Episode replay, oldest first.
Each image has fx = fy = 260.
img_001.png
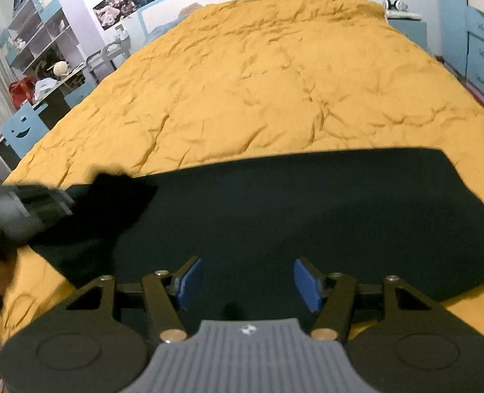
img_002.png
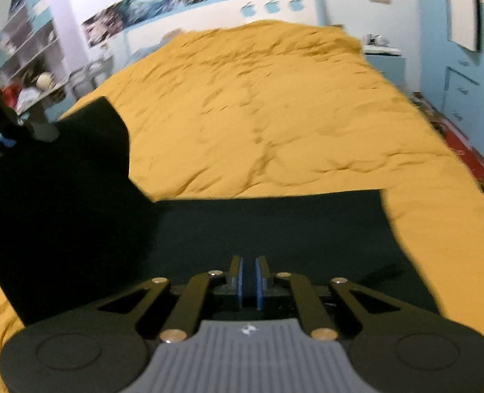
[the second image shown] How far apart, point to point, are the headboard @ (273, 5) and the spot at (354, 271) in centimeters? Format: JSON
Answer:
{"estimate_cm": 203.2}
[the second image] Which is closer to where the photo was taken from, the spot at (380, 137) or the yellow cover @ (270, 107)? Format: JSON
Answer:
{"estimate": "spot at (380, 137)"}
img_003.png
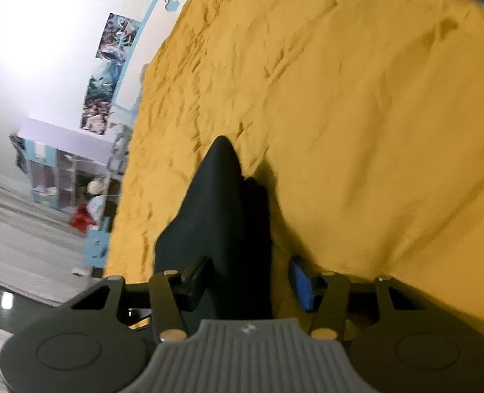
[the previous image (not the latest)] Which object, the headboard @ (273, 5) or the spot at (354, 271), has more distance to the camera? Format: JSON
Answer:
{"estimate": "headboard @ (273, 5)"}
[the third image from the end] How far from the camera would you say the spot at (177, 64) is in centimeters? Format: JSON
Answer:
{"estimate_cm": 107.1}
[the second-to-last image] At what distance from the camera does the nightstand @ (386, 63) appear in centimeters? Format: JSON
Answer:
{"estimate_cm": 132.6}
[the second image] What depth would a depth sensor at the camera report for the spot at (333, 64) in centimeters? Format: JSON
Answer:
{"estimate_cm": 82.9}
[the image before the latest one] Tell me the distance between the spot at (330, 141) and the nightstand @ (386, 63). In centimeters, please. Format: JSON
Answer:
{"estimate_cm": 144.5}
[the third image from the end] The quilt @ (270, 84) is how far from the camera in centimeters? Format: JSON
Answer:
{"estimate_cm": 54.9}
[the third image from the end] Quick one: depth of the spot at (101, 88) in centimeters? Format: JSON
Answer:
{"estimate_cm": 113.2}
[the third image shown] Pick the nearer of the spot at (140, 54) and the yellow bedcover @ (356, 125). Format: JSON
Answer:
{"estimate": "yellow bedcover @ (356, 125)"}
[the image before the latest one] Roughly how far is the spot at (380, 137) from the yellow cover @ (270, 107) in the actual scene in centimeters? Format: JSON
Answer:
{"estimate_cm": 28.5}
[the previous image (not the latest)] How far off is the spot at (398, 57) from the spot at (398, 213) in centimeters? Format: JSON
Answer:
{"estimate_cm": 165.0}
